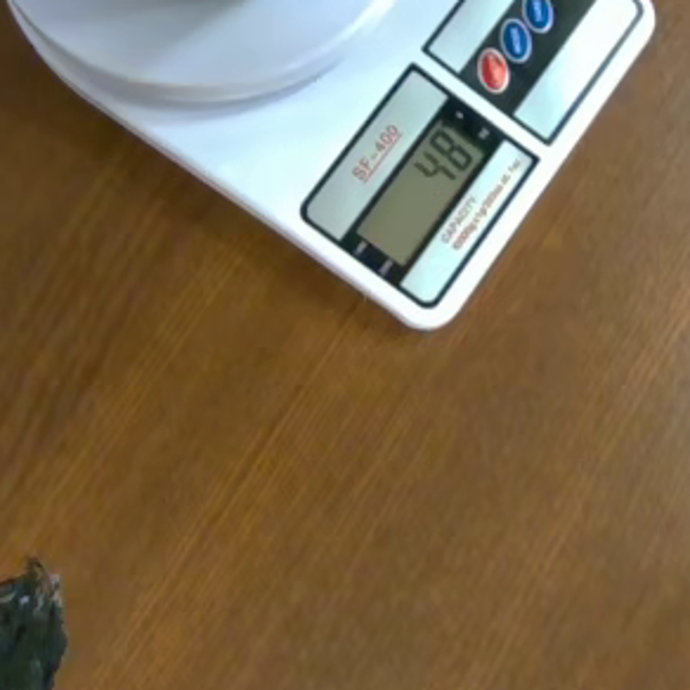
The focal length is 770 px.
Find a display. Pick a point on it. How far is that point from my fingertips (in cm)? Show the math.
Where the fingertips would meet: at (423, 629), depth: about 9.5 cm
Display: at (447, 157), depth: about 26.5 cm
Ahead = object depth - fingertip depth = 26.5 - 9.5 = 17.0 cm
Right of the fingertips: about 0.7 cm
Down from the fingertips: about -10.3 cm
Total distance = sqrt(ahead^2 + right^2 + down^2) = sqrt(17.0^2 + 0.7^2 + (-10.3)^2) = 19.9 cm
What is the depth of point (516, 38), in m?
0.27
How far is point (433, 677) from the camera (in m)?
0.26
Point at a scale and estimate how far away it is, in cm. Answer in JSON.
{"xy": [374, 93], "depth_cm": 26.3}
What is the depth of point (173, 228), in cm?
27.5
